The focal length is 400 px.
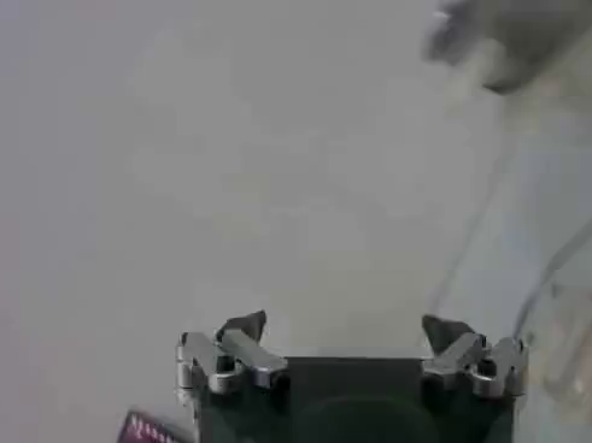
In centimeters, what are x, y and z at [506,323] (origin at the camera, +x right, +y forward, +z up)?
(23.9, 42.9, -11.5)

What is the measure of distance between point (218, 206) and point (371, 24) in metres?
0.376

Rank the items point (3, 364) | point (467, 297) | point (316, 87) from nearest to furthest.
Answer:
point (467, 297) < point (316, 87) < point (3, 364)

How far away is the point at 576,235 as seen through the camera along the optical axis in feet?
1.160

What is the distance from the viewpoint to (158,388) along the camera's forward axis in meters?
0.752

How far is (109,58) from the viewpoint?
2.157ft

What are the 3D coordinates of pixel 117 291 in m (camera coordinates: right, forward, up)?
(-0.313, 0.727, -0.125)

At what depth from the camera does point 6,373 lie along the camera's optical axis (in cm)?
78.3

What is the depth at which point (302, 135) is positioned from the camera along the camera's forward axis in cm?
64.3

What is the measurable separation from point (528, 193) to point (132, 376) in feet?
2.383

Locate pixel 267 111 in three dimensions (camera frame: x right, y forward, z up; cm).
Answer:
(-4.5, 64.2, 17.5)

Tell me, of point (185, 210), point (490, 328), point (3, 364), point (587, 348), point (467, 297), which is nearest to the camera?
point (587, 348)

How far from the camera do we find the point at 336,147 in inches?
25.23

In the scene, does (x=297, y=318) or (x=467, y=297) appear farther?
(x=297, y=318)

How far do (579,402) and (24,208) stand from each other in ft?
2.718

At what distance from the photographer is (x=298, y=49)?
0.620 metres

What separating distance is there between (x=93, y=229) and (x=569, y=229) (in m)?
0.704

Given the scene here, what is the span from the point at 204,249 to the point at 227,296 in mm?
91

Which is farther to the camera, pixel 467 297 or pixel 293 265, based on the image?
pixel 293 265

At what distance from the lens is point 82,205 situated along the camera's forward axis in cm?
70.6

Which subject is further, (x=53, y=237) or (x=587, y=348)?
(x=53, y=237)

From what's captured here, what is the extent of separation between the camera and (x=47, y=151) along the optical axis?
69.7 centimetres

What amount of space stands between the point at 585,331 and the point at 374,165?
1.290ft
